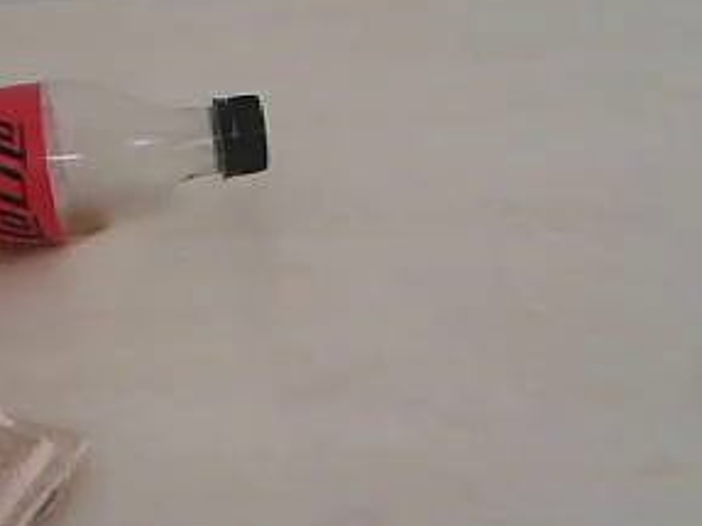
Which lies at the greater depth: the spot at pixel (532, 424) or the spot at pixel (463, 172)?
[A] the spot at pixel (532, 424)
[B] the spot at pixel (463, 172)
B
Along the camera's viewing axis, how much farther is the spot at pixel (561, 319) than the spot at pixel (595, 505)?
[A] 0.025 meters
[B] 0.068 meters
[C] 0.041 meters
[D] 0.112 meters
B
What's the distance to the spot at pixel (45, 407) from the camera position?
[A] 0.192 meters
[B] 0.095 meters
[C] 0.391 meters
C
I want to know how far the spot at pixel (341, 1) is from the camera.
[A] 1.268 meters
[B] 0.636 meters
B
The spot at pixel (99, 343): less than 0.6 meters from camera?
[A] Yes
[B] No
A
